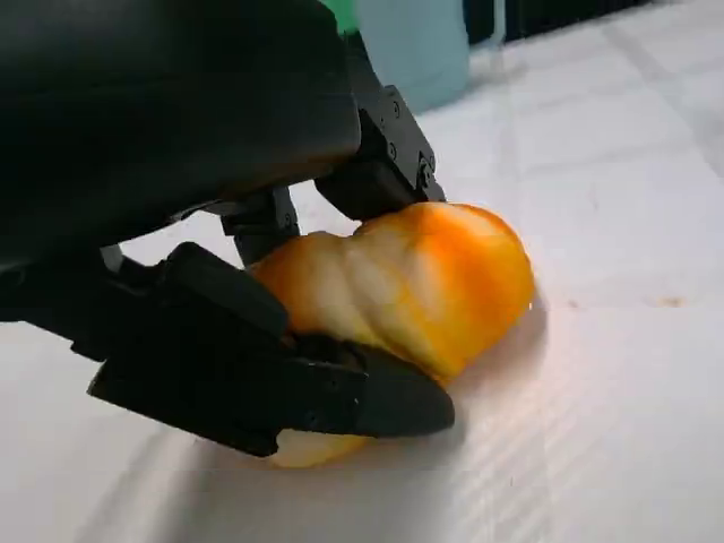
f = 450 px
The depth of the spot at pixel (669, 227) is 15.5 centimeters.
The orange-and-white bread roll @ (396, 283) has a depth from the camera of 11.5 centimeters.
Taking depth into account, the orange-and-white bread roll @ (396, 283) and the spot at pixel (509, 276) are 3.5 centimeters apart.
